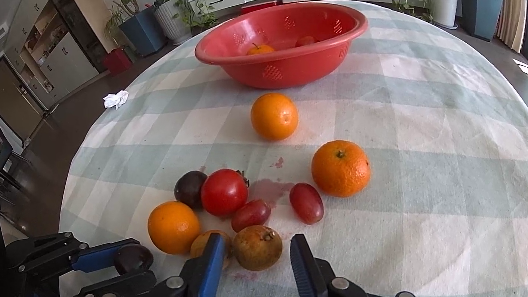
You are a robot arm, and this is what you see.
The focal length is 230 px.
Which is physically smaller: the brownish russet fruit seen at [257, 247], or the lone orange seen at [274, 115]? the brownish russet fruit
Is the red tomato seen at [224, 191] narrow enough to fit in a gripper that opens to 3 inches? yep
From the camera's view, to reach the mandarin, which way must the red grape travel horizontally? right
